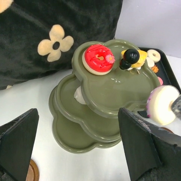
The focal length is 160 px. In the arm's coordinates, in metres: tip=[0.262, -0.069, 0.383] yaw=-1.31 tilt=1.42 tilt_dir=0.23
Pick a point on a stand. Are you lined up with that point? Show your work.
Stand: at (106, 94)
Spot straight below the gripper: (51, 162)
Gap right in the image ≈ 0.084 m
Gap up in the image ≈ 0.099 m
Image right, in the arm's axes = (cos(yaw), sin(yaw)) = (cos(-1.31), sin(-1.31)) = (0.258, -0.966)
Image up, in the arm's axes = (-sin(yaw), cos(yaw)) = (0.966, 0.258)
Move = gap right × image right + gap up × image up = 0.084 × (0.258, -0.966) + 0.099 × (0.966, 0.258) = (0.117, -0.056) m
Goal = tip + move = (0.262, -0.069) + (0.117, -0.056) = (0.379, -0.125) m
Distance to move = √(0.117² + (-0.056)²) = 0.130 m
Lined up (within 0.02 m)? 0.130 ≥ 0.02, so no
